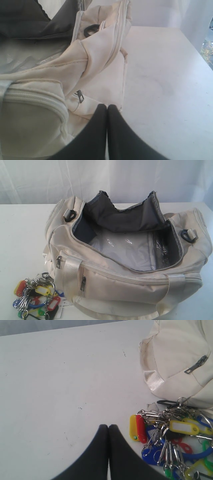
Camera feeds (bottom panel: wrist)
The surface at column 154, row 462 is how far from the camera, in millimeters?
233 mm
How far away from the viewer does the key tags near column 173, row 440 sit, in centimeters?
25.7 cm
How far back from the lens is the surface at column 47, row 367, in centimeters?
45.7 cm
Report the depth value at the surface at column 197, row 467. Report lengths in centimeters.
22.5 cm
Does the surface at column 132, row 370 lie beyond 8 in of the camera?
yes
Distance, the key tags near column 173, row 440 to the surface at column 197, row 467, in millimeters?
46 mm
